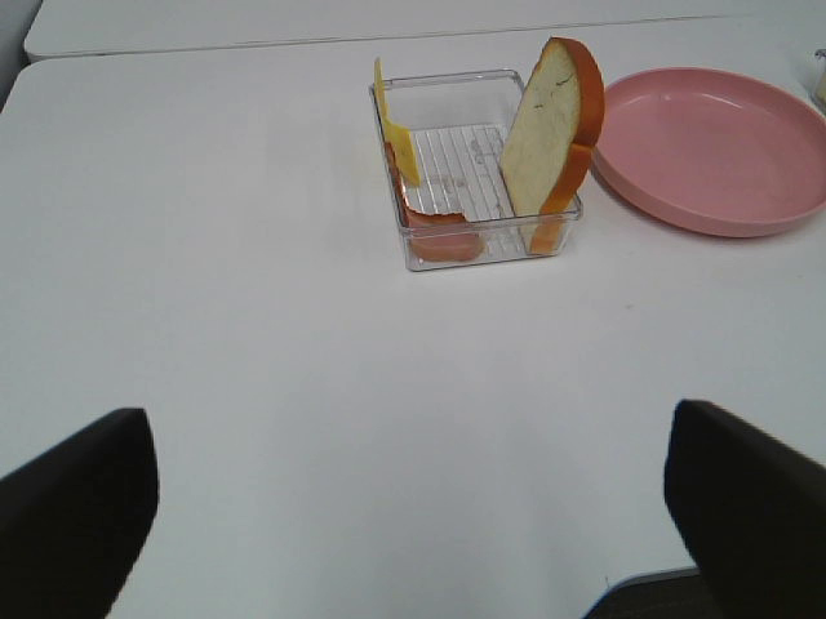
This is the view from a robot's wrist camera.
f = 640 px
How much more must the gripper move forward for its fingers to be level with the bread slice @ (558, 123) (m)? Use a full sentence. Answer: The axial distance from the jaws to the bread slice @ (558, 123) is 0.347 meters.
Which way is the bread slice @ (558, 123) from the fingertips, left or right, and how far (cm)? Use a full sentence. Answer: In the left-right direction, the bread slice @ (558, 123) is displaced from the claw by 10.7 centimeters to the right.
